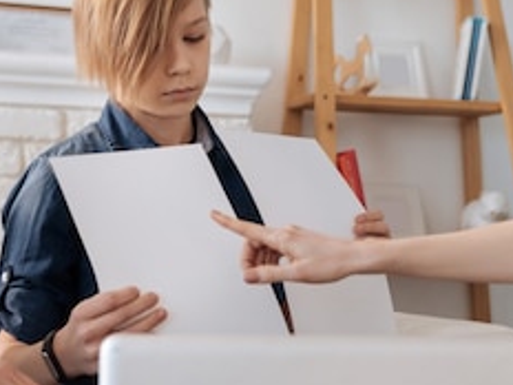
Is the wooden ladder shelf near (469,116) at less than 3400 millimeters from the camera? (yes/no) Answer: No
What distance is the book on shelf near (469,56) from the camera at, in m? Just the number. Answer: 4.45
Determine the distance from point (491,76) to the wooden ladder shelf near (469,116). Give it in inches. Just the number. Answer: 5
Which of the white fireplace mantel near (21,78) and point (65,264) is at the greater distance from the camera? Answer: white fireplace mantel near (21,78)
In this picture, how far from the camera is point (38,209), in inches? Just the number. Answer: 115
